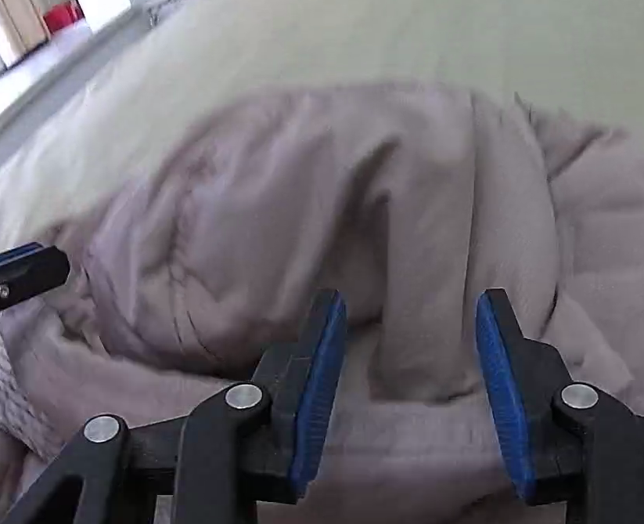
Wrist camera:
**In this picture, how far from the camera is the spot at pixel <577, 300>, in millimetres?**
About 161 mm

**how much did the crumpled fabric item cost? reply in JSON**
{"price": null, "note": "can't tell from the photo"}

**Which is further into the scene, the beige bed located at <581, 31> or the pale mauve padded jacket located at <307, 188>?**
The beige bed

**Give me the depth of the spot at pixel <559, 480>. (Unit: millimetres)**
About 61 mm

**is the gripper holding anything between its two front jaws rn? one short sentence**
No, the jaws are open with nothing clamped between them.

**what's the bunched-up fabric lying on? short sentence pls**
It's lying on a pale, light greenish-cream cloth surface.

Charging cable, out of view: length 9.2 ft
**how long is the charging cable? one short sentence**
The charging cable is 9.2 ft long.

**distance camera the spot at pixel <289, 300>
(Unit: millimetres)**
About 153 mm

